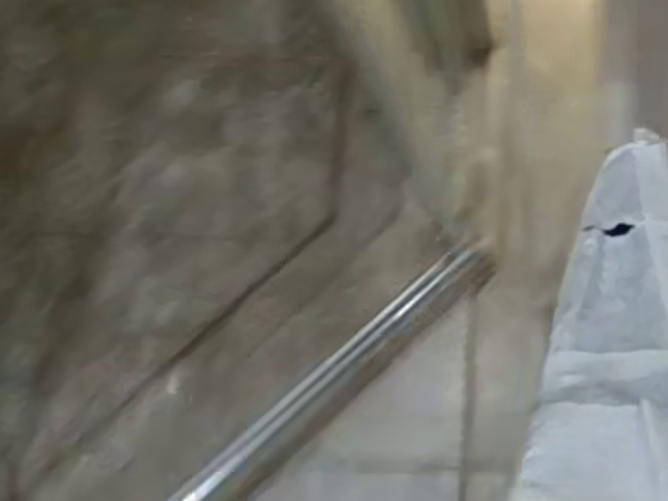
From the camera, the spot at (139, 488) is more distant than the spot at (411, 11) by 19.1 cm.
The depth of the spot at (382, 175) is 95.6 cm.
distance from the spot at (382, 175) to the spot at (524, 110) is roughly 13.8 cm
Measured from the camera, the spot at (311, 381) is 91.3 cm away.
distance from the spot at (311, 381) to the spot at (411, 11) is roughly 32.4 cm
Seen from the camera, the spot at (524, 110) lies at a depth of 96.2 cm.
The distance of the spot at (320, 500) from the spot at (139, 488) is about 14.1 cm.
